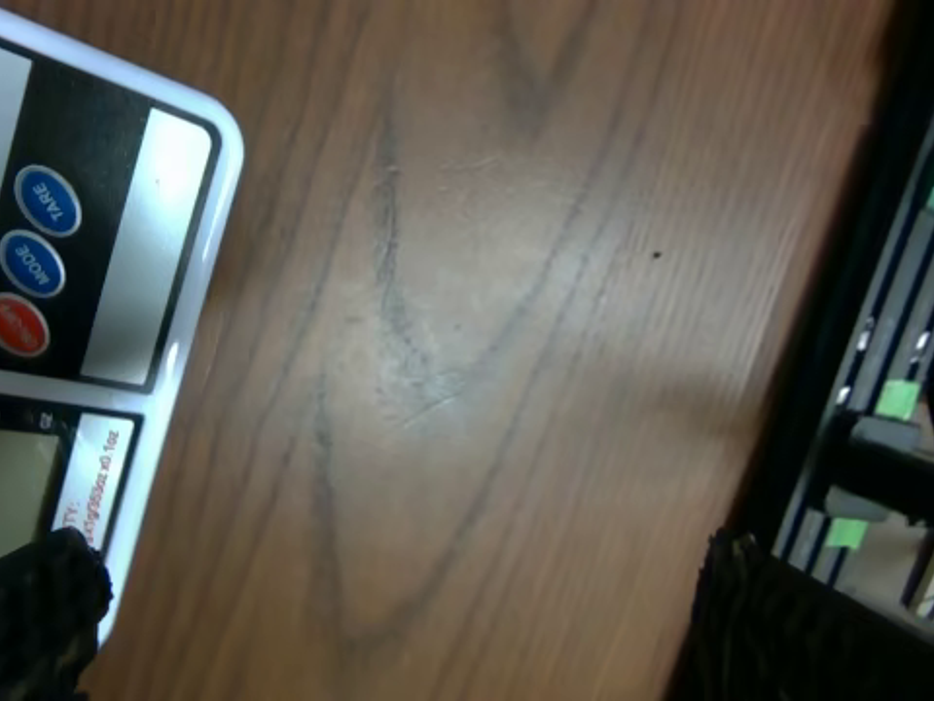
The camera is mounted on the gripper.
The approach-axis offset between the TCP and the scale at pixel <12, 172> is 6.4 centimeters.
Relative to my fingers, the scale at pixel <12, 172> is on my left.
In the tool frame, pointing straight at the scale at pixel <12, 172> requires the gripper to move up.
